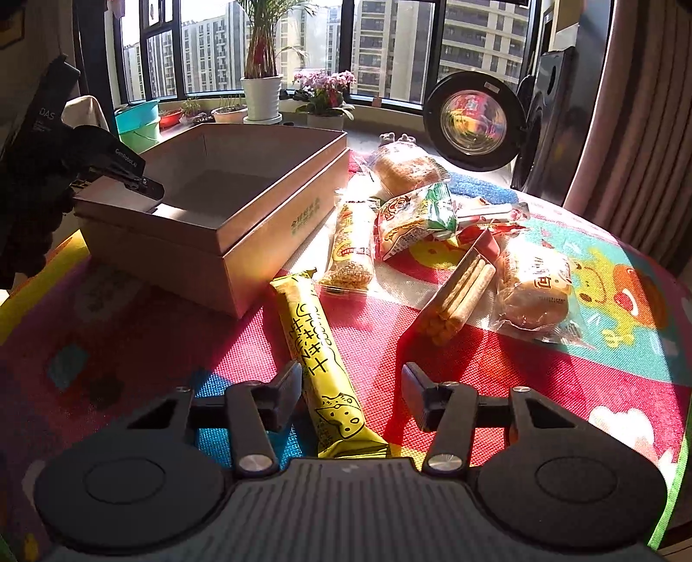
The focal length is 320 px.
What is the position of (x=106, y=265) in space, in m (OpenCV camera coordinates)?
(-0.229, -0.025, 0.237)

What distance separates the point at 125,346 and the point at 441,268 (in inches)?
9.67

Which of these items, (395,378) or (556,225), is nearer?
(395,378)

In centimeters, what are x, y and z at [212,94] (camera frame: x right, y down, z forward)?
(-139.9, -199.0, 257.7)

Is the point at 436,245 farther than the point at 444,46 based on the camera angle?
No

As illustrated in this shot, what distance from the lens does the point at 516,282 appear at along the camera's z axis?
0.198m

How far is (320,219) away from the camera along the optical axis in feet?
0.915

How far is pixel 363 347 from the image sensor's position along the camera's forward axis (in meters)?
0.195

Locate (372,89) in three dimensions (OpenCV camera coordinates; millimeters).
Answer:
(163, -1587, 2167)

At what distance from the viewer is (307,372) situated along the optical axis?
15.6cm

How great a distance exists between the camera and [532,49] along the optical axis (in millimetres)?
1409

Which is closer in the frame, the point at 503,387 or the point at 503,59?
the point at 503,387

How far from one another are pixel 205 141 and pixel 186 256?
24.6 centimetres

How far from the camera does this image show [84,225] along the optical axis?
0.205 meters

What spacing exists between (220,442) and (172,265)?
11.8 cm

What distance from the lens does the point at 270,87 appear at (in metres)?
1.993

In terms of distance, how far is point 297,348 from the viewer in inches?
6.64

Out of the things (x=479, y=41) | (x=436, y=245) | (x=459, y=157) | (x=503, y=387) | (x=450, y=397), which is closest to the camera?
(x=450, y=397)

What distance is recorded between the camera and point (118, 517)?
0.107ft

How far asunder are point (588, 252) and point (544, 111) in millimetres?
872

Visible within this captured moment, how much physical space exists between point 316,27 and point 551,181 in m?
2.262

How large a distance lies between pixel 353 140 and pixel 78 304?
2.151 metres

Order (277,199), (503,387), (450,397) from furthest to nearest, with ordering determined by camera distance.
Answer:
(277,199)
(503,387)
(450,397)
